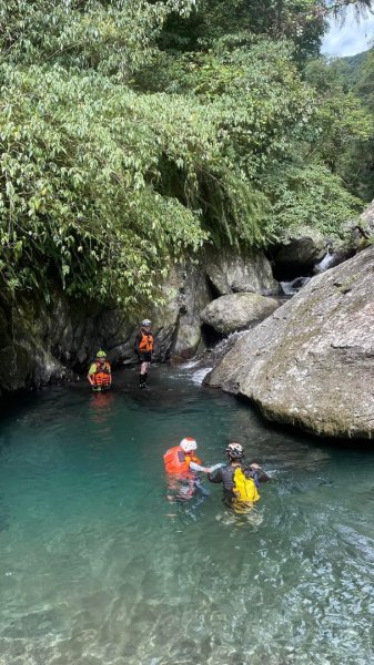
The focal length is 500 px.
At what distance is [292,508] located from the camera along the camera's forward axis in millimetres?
6188

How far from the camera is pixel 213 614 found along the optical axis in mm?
4430

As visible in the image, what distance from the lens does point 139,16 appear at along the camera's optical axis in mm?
9695

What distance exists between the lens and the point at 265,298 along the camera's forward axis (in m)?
15.0

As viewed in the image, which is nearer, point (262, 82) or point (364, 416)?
point (364, 416)

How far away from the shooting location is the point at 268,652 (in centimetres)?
402

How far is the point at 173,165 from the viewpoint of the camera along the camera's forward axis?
546 inches

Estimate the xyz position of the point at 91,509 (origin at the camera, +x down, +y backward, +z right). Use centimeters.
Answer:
(226, -638, -122)

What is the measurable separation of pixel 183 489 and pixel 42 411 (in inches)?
177

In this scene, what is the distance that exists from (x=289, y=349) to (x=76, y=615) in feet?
19.0

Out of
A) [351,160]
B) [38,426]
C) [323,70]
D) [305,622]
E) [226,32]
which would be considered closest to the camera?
[305,622]

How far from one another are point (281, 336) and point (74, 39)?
657 centimetres

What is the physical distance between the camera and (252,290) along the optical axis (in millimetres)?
17047

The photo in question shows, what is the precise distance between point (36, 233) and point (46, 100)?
6.02 ft

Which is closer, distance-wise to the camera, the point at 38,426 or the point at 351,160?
the point at 38,426

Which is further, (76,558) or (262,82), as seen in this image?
(262,82)

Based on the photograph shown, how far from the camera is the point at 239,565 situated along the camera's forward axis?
512 cm

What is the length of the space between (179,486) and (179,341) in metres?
7.88

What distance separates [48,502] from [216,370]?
6.06 meters

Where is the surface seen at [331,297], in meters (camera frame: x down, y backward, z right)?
(-0.66, -9.46, 2.73)

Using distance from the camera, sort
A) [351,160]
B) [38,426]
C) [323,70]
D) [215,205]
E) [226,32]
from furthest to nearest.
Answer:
[323,70] > [351,160] > [226,32] > [215,205] > [38,426]

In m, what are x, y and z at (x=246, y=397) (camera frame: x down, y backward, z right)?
(1.30, -9.99, 1.20)

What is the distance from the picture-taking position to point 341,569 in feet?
16.4
